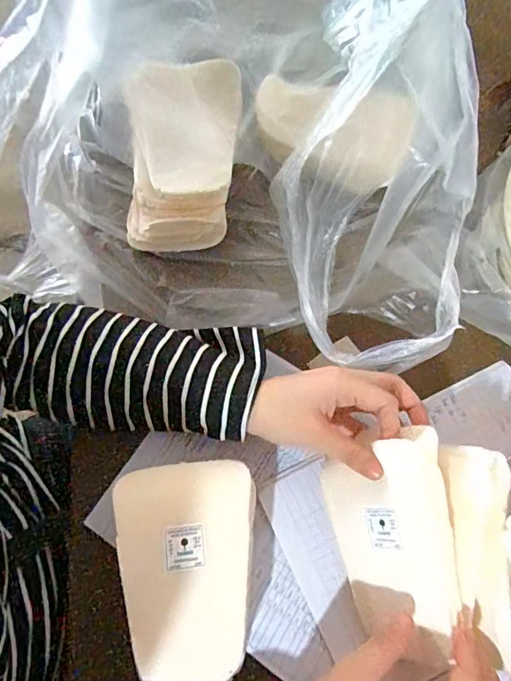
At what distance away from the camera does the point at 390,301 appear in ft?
1.299

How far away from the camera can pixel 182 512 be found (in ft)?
1.148

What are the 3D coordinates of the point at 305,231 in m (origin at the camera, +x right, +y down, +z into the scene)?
(0.040, -0.088, 0.378)

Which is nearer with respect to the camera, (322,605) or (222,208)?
(322,605)

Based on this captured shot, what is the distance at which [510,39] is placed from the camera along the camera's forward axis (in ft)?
1.897

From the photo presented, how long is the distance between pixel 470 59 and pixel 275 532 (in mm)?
415

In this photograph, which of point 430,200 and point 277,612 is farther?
point 430,200

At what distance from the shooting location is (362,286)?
42.5 centimetres

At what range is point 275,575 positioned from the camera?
38.2 centimetres

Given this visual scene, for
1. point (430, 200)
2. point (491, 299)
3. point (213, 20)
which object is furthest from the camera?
point (213, 20)

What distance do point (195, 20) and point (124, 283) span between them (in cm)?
27.2

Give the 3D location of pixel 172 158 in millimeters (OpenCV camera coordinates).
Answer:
(-77, -170, 432)

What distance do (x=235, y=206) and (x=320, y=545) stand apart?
0.327 metres

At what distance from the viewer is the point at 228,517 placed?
13.79 inches

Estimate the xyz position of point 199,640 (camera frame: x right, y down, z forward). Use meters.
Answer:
(-0.038, 0.202, 0.325)

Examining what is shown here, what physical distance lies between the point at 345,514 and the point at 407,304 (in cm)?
17.4

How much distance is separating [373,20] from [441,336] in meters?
0.290

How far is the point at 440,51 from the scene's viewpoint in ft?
1.204

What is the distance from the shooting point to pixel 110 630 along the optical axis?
0.399m

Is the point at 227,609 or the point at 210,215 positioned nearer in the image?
the point at 227,609

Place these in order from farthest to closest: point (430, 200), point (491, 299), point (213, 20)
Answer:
point (213, 20), point (430, 200), point (491, 299)

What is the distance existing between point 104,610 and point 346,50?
0.547 meters

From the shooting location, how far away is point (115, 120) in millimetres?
508
